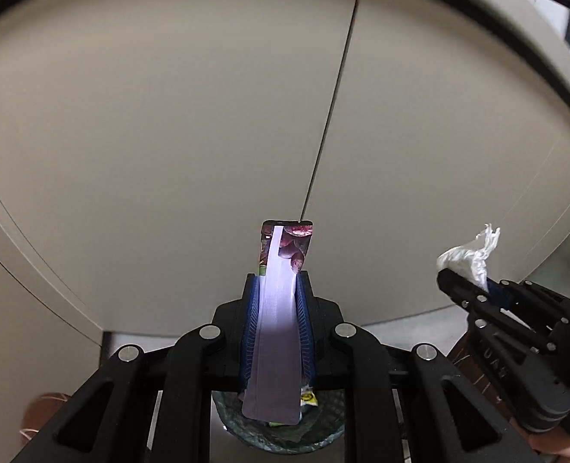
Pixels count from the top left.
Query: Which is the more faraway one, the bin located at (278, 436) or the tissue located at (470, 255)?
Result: The bin
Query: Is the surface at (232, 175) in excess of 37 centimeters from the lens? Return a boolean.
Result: False
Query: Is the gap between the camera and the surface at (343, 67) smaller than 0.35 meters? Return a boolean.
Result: True
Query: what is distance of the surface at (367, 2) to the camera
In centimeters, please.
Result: ~12.2 centimeters
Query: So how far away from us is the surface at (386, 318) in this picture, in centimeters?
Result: ~67.1 centimeters
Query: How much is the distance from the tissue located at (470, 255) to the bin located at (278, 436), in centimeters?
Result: ~48.5 centimeters
